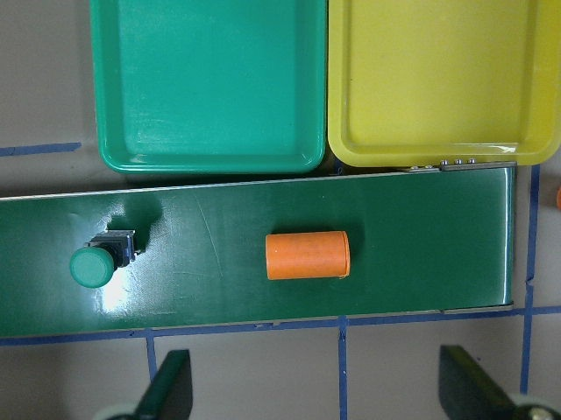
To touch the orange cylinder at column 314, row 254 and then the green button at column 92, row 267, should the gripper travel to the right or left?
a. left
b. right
a
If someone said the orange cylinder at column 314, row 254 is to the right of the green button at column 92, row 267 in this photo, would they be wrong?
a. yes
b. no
b
